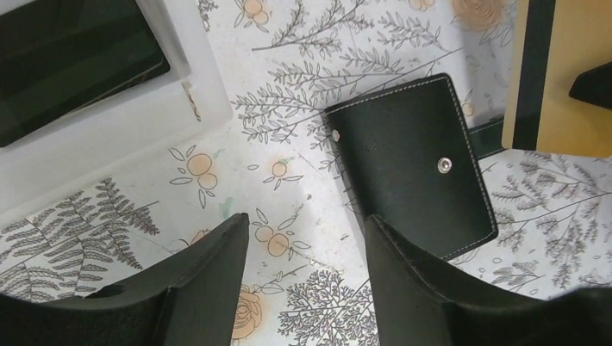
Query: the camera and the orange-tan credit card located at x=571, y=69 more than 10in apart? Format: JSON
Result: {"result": false}
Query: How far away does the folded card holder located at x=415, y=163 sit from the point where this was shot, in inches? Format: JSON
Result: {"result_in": 8.2}
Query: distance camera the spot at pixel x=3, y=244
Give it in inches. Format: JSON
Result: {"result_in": 6.9}
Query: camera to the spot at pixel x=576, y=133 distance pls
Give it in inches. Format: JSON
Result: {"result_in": 7.6}
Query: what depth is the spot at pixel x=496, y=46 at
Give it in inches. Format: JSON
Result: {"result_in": 9.9}
